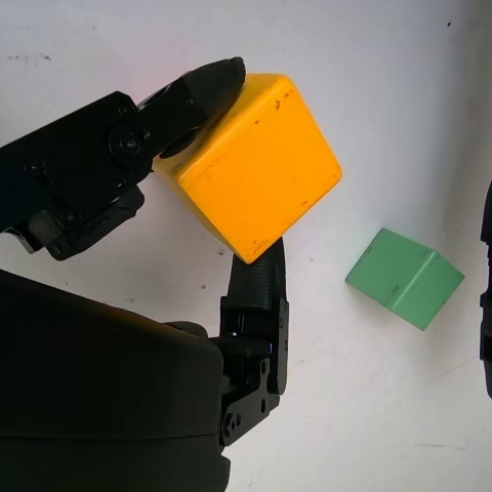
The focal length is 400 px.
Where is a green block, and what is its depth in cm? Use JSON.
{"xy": [399, 272], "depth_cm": 27.3}
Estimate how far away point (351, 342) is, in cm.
33.9
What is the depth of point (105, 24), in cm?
18.8
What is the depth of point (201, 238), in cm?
25.0
